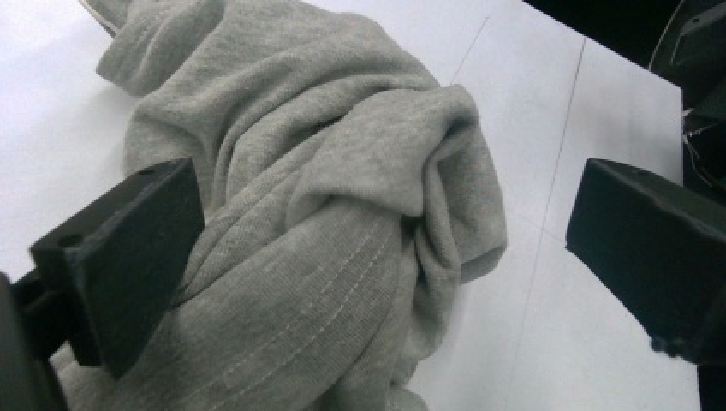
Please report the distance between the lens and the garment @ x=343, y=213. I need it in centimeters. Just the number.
8.5
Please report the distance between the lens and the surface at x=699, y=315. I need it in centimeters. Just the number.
6.4
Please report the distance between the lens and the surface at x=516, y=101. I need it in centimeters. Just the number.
28.1
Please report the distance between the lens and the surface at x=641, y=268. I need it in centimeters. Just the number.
7.4
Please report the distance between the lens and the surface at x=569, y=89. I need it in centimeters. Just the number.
30.8
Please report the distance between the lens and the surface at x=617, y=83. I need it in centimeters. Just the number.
33.3
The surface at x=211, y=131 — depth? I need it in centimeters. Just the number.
11.7
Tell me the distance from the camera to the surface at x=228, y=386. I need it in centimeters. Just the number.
8.6
